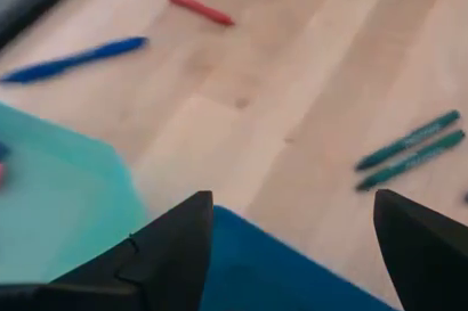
Prompt: Tell me whether the jaws would still fall short of the teal bin at (43, 210) once pushed 230 mm along their axis. (yes/no)
Response: No.

Prompt: what's the forward distance to the blue pen at (71, 59) from the fingertips along the gripper's axis
Response: 245 mm.

Prompt: How far left/right, up/down and in/out from the fingertips is the red crayon at (199, 7)?
Response: 72 mm left, 59 mm up, 284 mm forward.

Prompt: Checking alignment with the teal bin at (43, 210): does the arm go left or right?
Response: Left.

Prompt: Right or left: which way to slide the gripper toward the blue pen at (71, 59)?
Response: Left.

